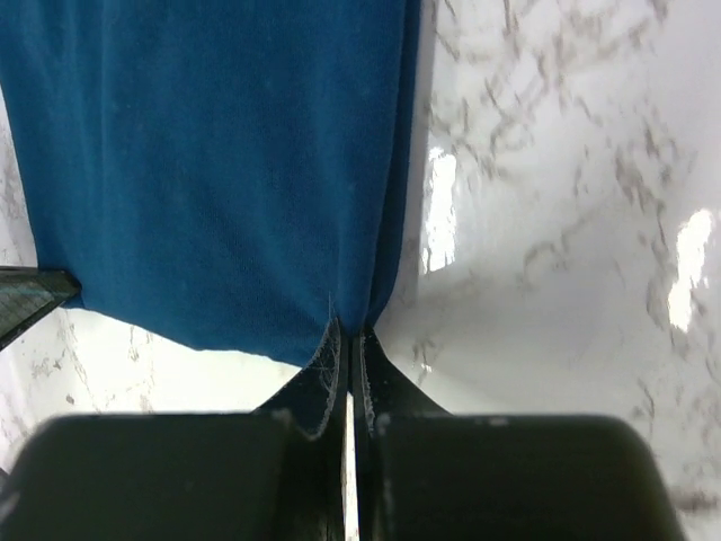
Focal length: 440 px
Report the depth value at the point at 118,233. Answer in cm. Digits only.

19.8

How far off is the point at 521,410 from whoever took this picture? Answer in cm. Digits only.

13.2

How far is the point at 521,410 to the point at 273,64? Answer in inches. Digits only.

5.2

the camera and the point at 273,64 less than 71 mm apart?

no

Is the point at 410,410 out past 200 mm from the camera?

no

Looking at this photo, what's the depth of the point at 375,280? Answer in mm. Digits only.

142

